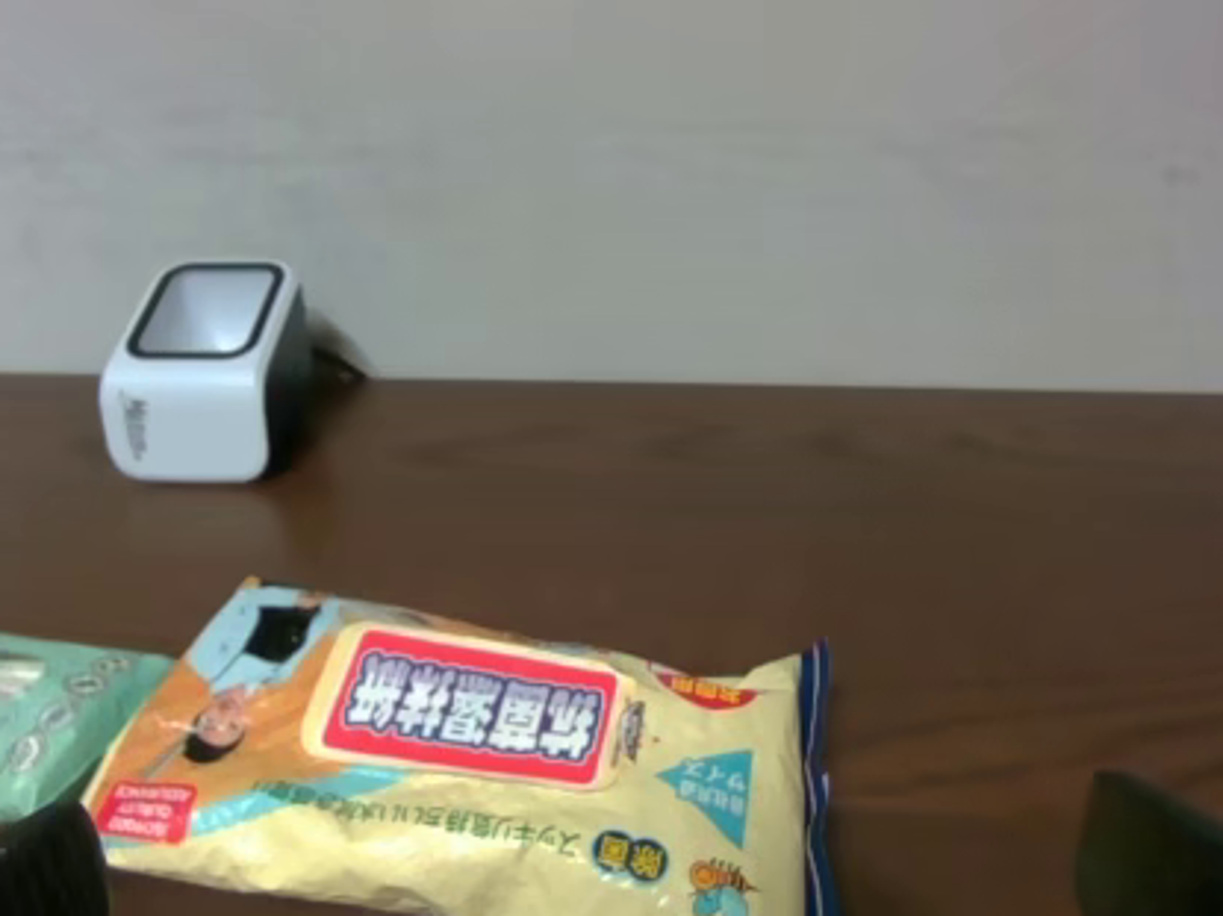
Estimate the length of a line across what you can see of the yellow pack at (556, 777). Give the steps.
True size ≈ 19.9 cm
Edges: (168, 678), (824, 847)
Apparent size = sqrt((824 - 168)^2 + (847 - 678)^2) = 677 px
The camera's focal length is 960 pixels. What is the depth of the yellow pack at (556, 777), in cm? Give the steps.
Distance from the camera = focal length * true size / apparent size = 960 * 19.9 / 677 = 28.2 cm
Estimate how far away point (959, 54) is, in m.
0.487
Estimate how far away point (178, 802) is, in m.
0.263
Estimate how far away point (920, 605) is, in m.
0.393
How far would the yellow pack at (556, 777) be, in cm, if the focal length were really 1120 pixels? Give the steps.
Distance from the camera = focal length * true size / apparent size = 1120 * 19.9 / 677 = 32.9 cm
